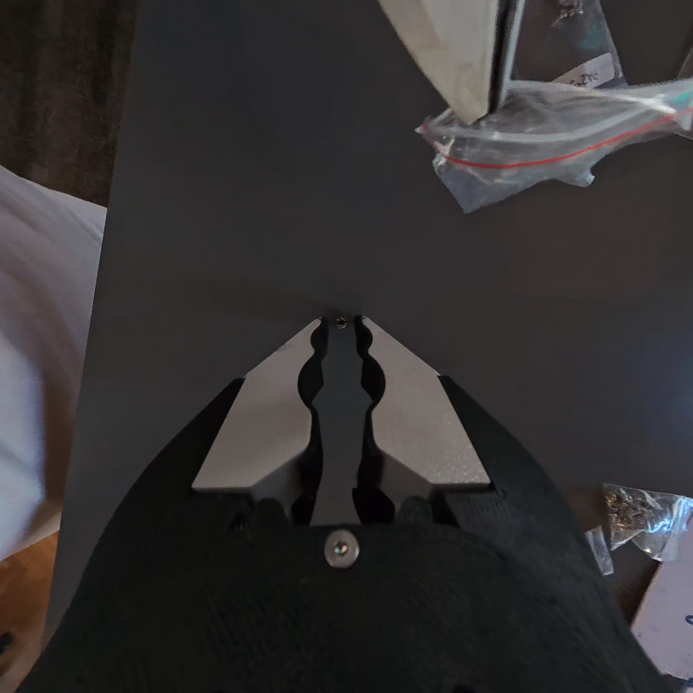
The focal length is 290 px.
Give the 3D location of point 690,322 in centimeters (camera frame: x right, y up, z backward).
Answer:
(18.3, 1.3, -15.4)

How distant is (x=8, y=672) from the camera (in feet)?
5.509

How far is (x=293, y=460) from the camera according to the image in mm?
69

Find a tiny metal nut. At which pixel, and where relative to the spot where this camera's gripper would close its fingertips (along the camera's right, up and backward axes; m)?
(340, 322), offset (-0.001, 0.000, -0.002)

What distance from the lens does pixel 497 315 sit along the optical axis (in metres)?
0.154

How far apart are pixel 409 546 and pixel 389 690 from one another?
0.017 m

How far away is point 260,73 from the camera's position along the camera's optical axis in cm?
12.7

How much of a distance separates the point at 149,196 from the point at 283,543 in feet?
0.528

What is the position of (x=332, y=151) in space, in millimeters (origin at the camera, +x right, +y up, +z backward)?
(-6, 90, -135)

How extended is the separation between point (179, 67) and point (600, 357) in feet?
0.817

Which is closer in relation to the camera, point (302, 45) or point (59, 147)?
point (302, 45)

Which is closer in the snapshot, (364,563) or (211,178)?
(364,563)

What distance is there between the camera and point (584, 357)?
15.9cm

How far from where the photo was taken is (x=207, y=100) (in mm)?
129

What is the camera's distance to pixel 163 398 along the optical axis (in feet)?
0.537

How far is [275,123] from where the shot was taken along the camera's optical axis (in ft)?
0.432

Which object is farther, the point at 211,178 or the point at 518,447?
the point at 211,178

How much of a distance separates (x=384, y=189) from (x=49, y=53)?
1.618 m
